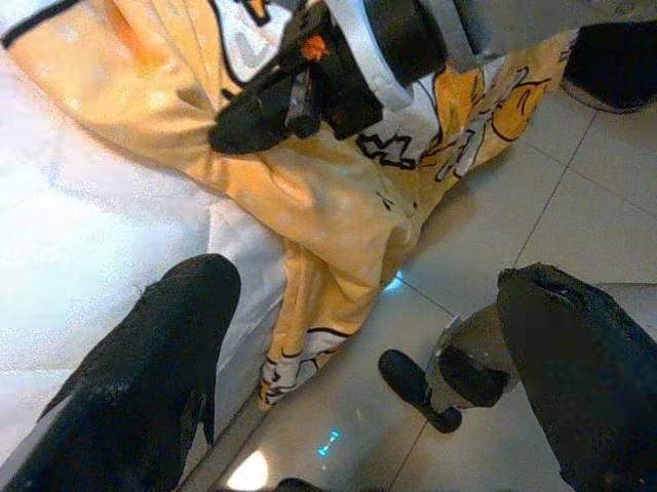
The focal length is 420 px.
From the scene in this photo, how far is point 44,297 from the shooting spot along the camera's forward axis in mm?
232

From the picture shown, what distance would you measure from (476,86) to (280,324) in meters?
0.329

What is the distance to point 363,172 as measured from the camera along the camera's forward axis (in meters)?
0.315

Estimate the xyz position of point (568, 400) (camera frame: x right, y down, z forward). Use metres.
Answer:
(0.042, 0.027, 0.075)

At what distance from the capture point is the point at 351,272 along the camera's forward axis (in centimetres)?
34.4

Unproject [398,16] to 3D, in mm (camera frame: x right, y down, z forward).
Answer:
(27, -94, 169)

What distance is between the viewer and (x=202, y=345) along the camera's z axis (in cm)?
8.0

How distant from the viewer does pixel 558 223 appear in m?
1.005

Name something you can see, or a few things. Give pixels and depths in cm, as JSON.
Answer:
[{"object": "tiled floor", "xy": [575, 195], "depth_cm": 104.6}]

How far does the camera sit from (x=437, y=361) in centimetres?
51.7

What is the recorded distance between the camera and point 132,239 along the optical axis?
0.255 m

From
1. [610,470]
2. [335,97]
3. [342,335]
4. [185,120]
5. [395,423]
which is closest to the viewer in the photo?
[610,470]

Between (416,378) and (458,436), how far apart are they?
0.129 metres

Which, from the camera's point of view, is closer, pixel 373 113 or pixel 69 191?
pixel 373 113

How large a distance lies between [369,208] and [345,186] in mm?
30

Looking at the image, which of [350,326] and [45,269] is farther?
[350,326]

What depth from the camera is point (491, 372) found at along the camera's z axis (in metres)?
0.476

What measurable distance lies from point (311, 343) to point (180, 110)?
0.944 feet
